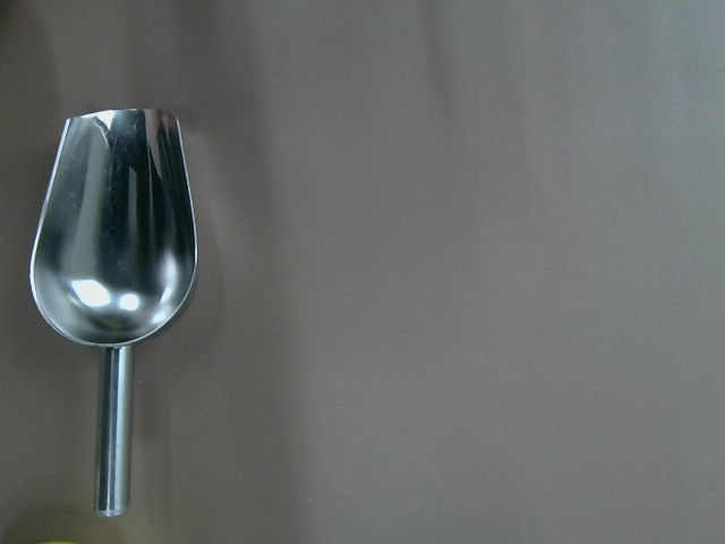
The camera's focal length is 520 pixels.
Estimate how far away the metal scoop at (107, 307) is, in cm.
30.2
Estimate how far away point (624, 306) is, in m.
0.337
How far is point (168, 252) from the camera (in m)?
0.318
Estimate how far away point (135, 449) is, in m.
0.353
